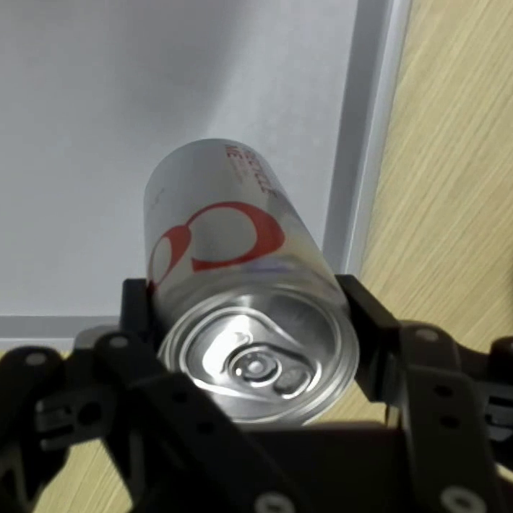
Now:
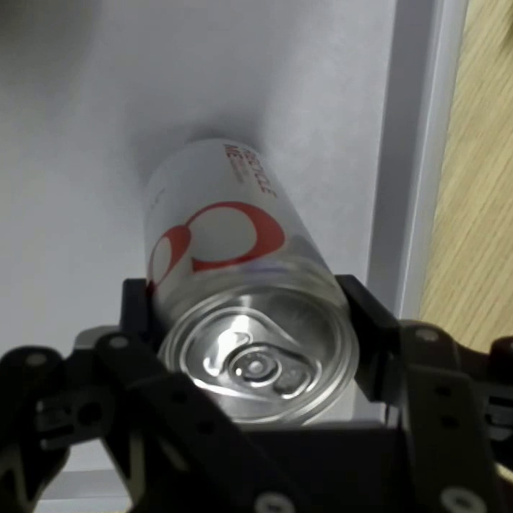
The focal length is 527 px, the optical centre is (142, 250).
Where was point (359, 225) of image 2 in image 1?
[333, 90]
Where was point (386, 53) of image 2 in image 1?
out of view
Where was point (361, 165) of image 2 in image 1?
[338, 32]
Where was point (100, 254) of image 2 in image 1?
[102, 109]
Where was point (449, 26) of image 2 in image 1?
out of view
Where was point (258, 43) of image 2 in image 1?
out of view
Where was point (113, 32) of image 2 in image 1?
out of view
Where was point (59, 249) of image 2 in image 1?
[66, 102]
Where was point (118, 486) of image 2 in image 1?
hidden
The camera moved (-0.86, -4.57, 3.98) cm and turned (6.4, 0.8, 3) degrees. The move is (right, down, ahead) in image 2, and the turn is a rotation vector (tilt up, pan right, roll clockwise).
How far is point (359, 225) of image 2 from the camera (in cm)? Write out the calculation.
In image 1: (333, 90)
Lens distortion: small
Corrected for the turn = (333, 90) rotated by (-6.4, -0.8, -3) degrees = (313, 144)
Parallax in y = 144 − 225 = -81 px
Pixels from centre = 144 − 250 = -106 px
Depth = (focal length × move down − pixels from centre × move ahead) / parallax = (527 × (-4.57) − (-106) × 3.98) / (-81) = (-2408.39 − (-421.88)) / (-81) = -1986.51 / (-81) = 24.5 cm
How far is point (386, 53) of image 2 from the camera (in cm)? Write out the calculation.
In image 1: out of view, so can't triangulate
Estimated depth ≈ 21.5 cm
